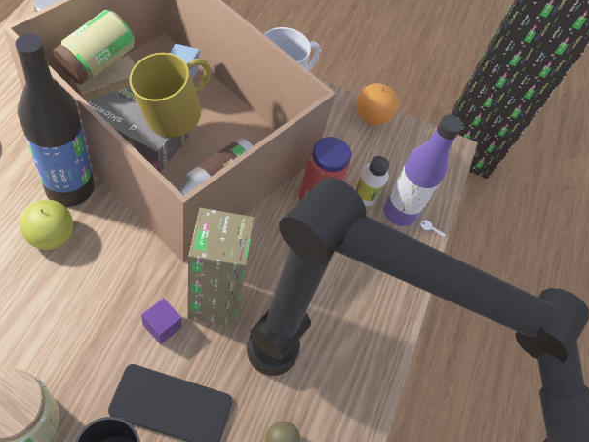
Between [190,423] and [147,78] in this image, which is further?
[147,78]

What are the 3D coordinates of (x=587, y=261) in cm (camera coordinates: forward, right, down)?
(214.4, 101.9, 14.2)

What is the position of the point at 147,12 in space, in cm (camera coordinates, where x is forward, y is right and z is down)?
(108.2, -26.3, -37.3)

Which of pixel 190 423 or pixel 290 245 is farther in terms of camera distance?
pixel 190 423

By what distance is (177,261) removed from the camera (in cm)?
92.3

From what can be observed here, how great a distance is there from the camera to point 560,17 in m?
1.671

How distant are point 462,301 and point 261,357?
1.074 feet

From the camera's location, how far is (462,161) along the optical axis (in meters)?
1.112

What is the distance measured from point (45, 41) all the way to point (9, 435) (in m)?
0.596

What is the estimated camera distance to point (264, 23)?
8.224 ft

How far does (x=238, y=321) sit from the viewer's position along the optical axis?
2.915ft

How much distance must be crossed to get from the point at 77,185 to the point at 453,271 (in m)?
0.583

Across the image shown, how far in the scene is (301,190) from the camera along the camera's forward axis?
3.242ft

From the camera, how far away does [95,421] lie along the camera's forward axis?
69.3 cm

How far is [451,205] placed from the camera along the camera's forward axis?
1.057 meters

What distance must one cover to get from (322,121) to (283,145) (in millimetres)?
92
